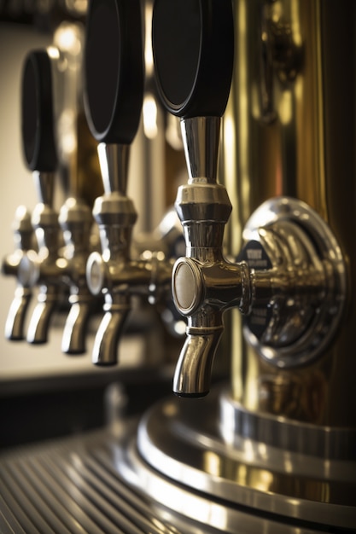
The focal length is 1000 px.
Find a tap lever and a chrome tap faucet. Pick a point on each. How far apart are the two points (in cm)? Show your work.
Tap lever: pixel (43, 185), depth: about 77.6 cm
Chrome tap faucet: pixel (76, 272), depth: about 72.3 cm
Gap across the image: about 7.4 cm
Depth gap = 77.6 - 72.3 = 5.3 cm
Distance = sqrt(gap across the image^2 + depth gap^2) = sqrt(7.4^2 + 5.3^2) = 9.1 cm
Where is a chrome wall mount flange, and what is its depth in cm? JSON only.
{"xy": [304, 281], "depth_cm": 63.3}
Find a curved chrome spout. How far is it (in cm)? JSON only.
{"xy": [196, 362], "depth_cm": 56.4}
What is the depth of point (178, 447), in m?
0.72
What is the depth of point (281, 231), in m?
0.66
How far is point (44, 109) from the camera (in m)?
0.74
